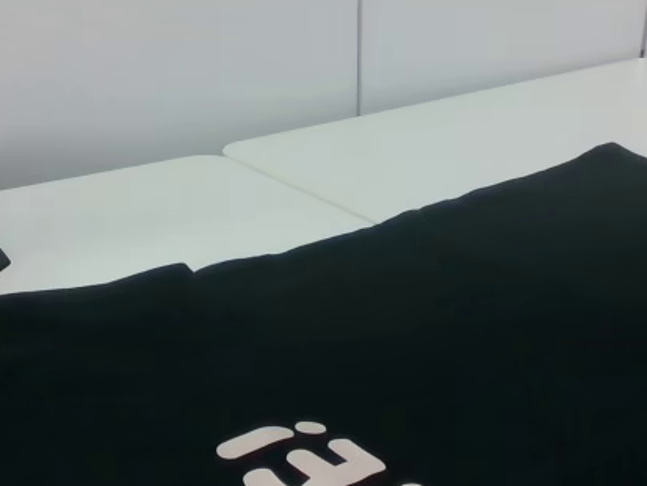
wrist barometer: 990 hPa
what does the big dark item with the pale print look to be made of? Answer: It looks like soft woven or knitted fabric.
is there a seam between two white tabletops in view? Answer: Yes, two white tabletops meet with a visible seam between them.
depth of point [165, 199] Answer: 0.74 m
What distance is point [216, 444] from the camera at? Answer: 0.41 m
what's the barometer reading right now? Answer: The wrist barometer reads 990 hPa.
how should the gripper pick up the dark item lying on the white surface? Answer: Pinch it gently by an edge and lift slowly so it doesn't bunch up or drag.
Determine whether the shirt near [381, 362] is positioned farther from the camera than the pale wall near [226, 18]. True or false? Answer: False
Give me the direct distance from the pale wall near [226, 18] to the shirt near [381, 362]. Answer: 0.49 m
